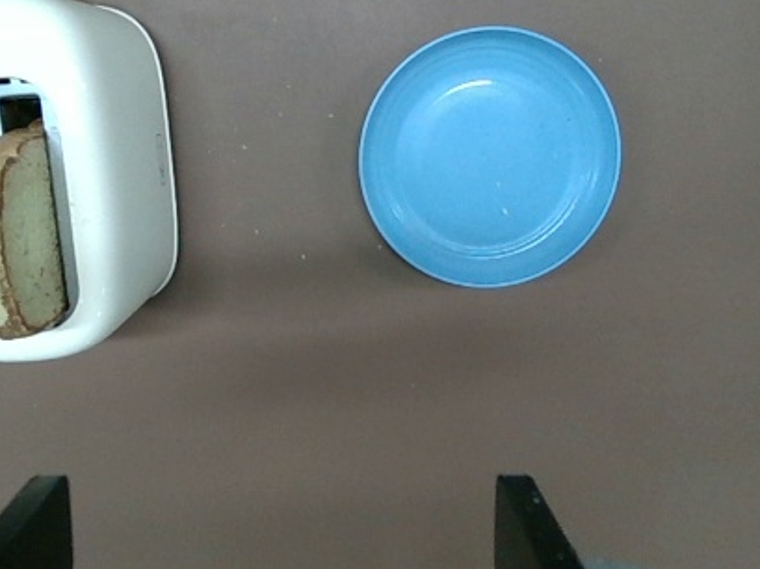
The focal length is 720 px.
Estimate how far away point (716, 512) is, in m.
0.620
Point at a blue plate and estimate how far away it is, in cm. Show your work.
Pixel: (493, 145)
Edge pixels: (489, 26), (489, 287)
Size in pixels = 287 - 26 = 261 px
True size ≈ 20.0 cm
Distance from the camera = focal length × true size / size in pixels = 720 × 20.0 / 261 = 55.2 cm
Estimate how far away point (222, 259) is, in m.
0.591
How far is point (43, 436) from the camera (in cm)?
62.3
